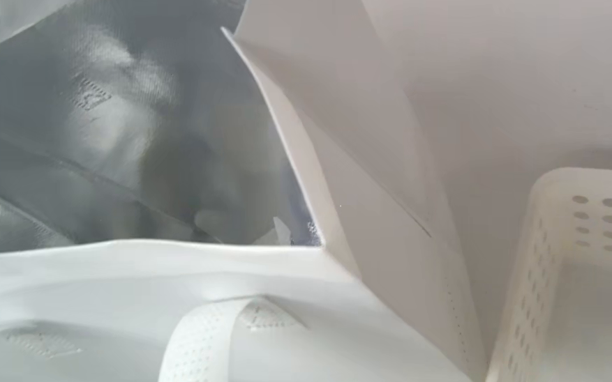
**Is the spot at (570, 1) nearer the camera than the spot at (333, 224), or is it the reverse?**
The spot at (333, 224)

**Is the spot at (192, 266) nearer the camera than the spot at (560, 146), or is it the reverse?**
The spot at (192, 266)

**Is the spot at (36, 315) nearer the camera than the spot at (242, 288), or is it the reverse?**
The spot at (242, 288)

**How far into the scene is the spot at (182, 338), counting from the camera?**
148 mm

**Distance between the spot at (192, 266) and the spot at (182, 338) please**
22 mm

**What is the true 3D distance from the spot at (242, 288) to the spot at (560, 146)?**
302 mm

